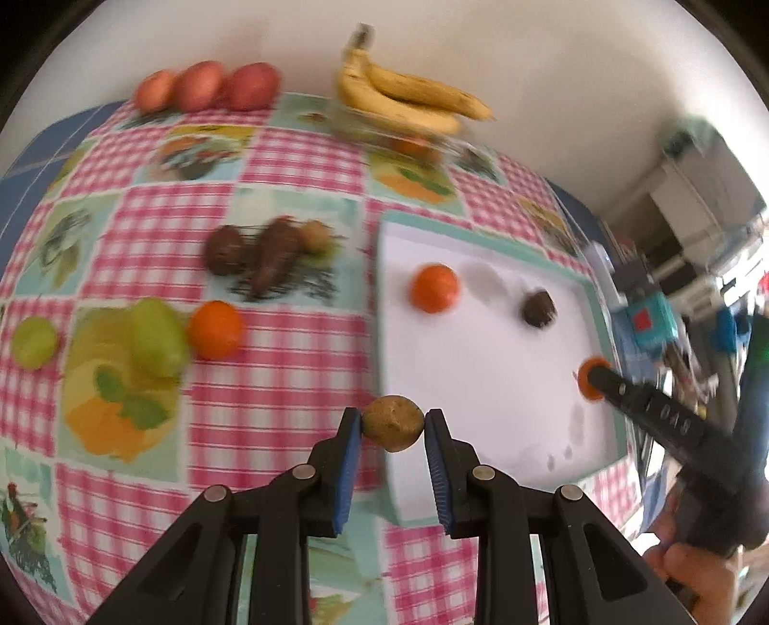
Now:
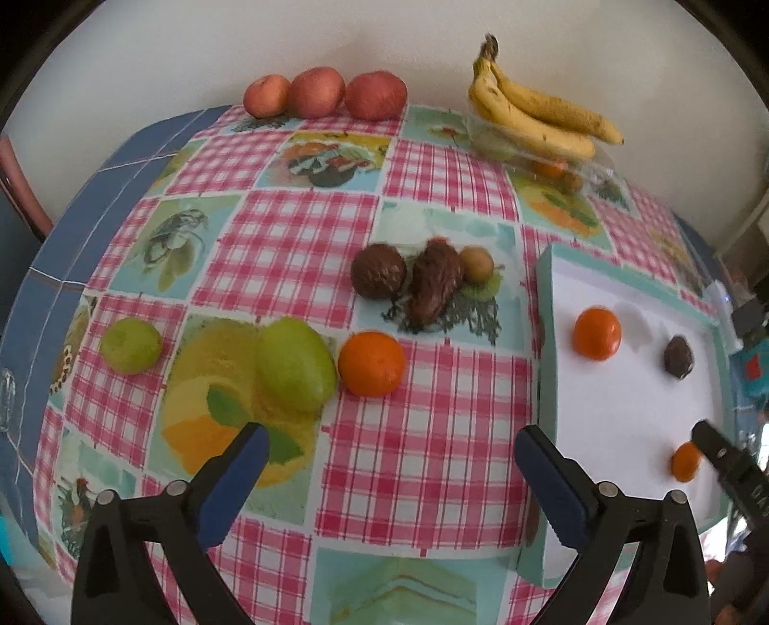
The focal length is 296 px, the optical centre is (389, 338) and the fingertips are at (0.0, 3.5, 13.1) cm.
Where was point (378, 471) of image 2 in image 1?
[234, 425]
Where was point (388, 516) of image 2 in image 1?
[246, 466]
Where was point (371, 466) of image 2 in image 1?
[227, 422]
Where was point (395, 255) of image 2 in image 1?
[236, 234]
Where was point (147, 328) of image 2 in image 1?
[46, 326]
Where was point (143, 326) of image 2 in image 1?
[43, 324]
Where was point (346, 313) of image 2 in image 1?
[200, 290]
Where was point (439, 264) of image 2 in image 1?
[274, 238]
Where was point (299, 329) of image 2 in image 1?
[155, 306]
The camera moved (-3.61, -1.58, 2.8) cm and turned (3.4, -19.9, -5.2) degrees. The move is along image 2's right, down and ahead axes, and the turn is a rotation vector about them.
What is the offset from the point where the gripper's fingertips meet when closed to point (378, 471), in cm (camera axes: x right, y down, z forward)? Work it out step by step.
In image 1: (234, 425)
Lens distortion: noticeable, but triangulation still works here
With the camera's turn undone = (234, 425) rotated by (-3.4, 19.9, 5.2) degrees = (340, 425)
Parallax in y = 425 - 471 = -46 px
Pixels from centre = 425 - 338 = 87 px
Depth = (focal length * move down - pixels from centre * move ahead) / parallax = (296 * (-1.58) - 87 * 2.8) / (-46) = (-467.68 - 243.6) / (-46) = -711.28 / (-46) = 15.5 cm
Right of the camera ≈ -0.6 cm
Down from the camera ≈ 7.5 cm
From the fingertips = (right, down, depth) - fingertips = (-0.6, 7.5, 15.5) - (0.0, 3.5, 13.1) = (-0.6, 4.0, 2.4) cm
Between the fingers? no
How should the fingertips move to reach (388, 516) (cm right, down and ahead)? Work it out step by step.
In image 1: (246, 466)
Lens distortion: too large to triangulate
Depth by eye ≈ 14.2 cm
Right of the camera ≈ -0.1 cm
Down from the camera ≈ 9.8 cm
From the fingertips = (right, down, depth) - fingertips = (-0.1, 9.8, 14.2) - (0.0, 3.5, 13.1) = (-0.1, 6.3, 1.1) cm
Between the fingers? no
